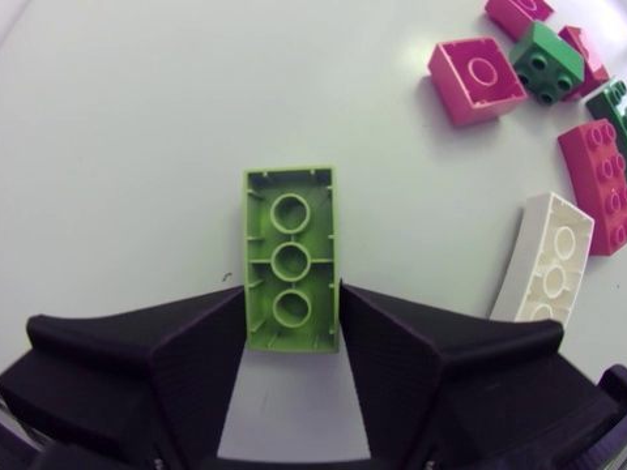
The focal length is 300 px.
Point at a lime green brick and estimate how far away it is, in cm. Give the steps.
Location: (290, 235)
Edge pixels: (244, 262), (336, 258)
Size in pixels = sqrt((336 - 244)**2 + (262 - 258)**2) = 92 px
Real size ~ 3.0 cm
Distance from the camera = focal length * real size / size in pixels = 300 * 3.0 / 92 = 9.8 cm
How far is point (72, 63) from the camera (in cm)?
15.4
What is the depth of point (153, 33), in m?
0.14
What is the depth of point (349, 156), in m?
0.12
